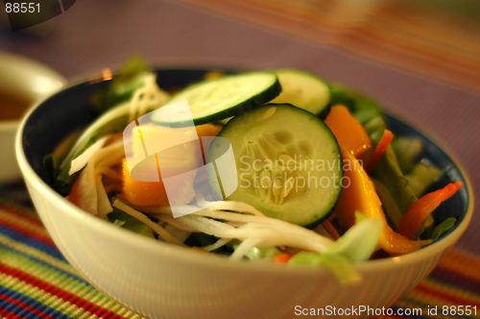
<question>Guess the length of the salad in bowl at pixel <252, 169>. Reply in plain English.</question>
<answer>Approximately 146 mm.</answer>
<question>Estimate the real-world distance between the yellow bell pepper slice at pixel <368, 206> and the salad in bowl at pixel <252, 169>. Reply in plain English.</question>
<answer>roughly 44 mm</answer>
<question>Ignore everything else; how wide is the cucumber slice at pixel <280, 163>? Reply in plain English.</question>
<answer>About 50 mm.</answer>
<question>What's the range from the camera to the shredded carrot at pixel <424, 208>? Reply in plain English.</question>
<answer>The depth is 218 mm.</answer>
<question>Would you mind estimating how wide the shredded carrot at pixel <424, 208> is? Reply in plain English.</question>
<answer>7 mm, roughly.</answer>
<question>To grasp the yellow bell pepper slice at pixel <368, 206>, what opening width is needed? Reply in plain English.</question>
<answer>Probably around 17 mm.</answer>
